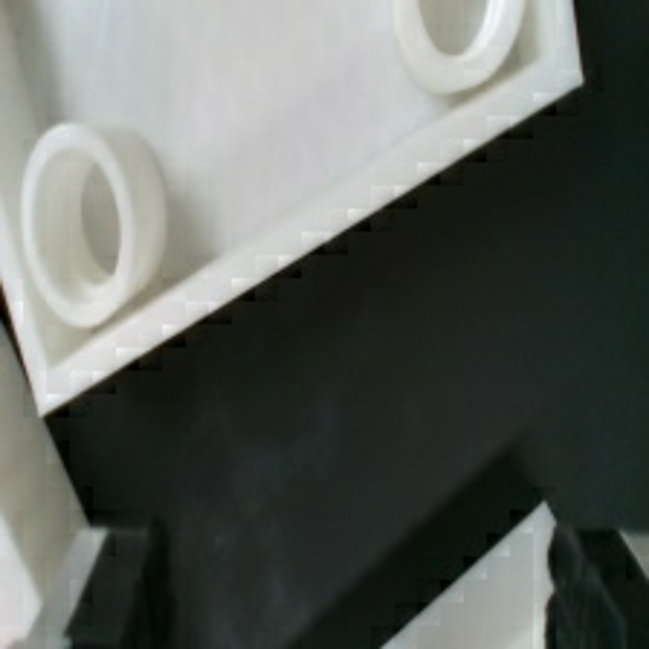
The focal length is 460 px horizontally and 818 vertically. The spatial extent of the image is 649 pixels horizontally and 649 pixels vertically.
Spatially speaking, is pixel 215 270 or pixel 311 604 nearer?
pixel 215 270

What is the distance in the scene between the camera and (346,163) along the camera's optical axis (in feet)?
0.51

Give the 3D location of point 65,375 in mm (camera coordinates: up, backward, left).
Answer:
(-9, -138, 79)

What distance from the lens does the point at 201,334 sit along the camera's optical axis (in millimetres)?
163

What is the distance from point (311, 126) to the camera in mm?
153

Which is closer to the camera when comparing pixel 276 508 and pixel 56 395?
pixel 56 395

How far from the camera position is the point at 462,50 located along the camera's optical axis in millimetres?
144

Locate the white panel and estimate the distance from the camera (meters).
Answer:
(233,175), 0.155 meters

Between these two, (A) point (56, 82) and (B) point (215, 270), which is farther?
(A) point (56, 82)

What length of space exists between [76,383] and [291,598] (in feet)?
0.29

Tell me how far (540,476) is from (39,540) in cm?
17.6

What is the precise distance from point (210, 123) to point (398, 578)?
11.6 centimetres

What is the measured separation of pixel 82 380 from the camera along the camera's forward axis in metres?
0.14

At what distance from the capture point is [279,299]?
16.1cm

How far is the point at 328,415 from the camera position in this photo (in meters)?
0.17

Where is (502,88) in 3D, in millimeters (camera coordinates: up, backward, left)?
(35, -123, -47)

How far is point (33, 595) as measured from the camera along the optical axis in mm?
150
